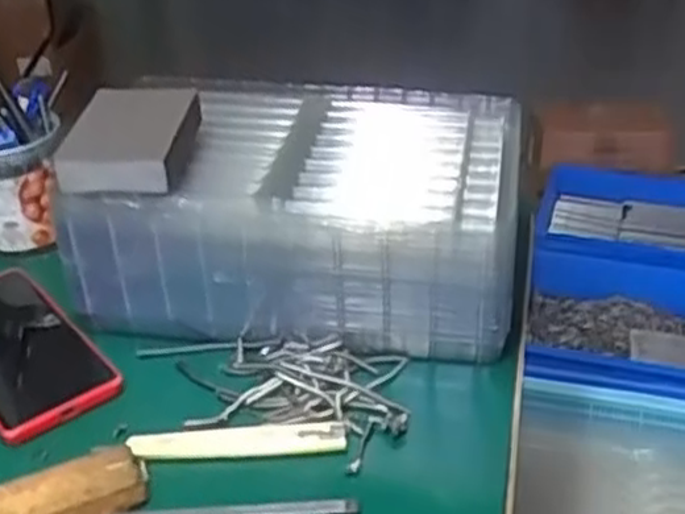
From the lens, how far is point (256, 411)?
52.4cm

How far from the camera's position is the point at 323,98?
0.626m

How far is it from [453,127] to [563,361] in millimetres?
854

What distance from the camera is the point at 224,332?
574mm

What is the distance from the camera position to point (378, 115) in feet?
2.042

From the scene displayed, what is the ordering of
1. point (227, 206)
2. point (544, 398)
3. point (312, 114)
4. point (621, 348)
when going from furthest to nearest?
point (621, 348), point (544, 398), point (312, 114), point (227, 206)

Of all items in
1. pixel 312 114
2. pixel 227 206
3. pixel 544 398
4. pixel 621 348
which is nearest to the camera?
pixel 227 206

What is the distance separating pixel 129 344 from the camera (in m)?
0.584

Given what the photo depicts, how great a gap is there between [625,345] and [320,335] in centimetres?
108.4

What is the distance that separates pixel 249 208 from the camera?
1.725 ft

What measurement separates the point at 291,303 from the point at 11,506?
7.76 inches

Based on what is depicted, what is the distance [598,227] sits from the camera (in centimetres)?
187.5

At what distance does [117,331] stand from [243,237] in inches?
4.76

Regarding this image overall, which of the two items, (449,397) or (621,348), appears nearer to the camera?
(449,397)

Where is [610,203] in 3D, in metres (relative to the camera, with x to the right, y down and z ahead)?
(0.552, -0.110, 1.888)

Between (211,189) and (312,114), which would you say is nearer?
(211,189)

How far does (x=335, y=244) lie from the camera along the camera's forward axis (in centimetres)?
52.3

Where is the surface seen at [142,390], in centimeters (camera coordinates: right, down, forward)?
(-12.0, 8.0, 54.3)

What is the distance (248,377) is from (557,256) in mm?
1196

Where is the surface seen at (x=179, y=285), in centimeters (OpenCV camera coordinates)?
(-10.0, 1.7, 55.6)

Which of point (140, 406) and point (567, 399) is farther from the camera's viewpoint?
point (567, 399)

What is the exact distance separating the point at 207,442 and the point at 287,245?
0.393ft

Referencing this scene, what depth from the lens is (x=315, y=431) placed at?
0.508 m
